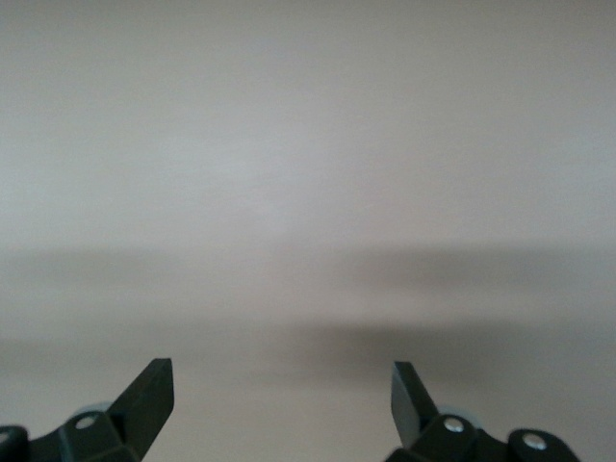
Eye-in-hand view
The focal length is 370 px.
> Need the farther of point [423, 283] and point [61, 445] from the camera. Reply in plain English.
That's point [423, 283].
> Depth of point [121, 181] from the viewer? (Unit: centimetres) Reply in plain English.
Estimated at 31.9 centimeters.
> Is point [490, 84] or is point [179, 416] the farther one from the camera? Reply in plain English.
Point [179, 416] is further away.
> What depth would a depth sensor at the camera report for point [189, 22]? (Unit: centimetres) Reply in plain English.
Around 30.3 centimeters.
> Measure how far point [423, 283] and point [121, 181] are from each other. (Unit: centimetres) Reply in plain English.
roughly 26.5 centimeters
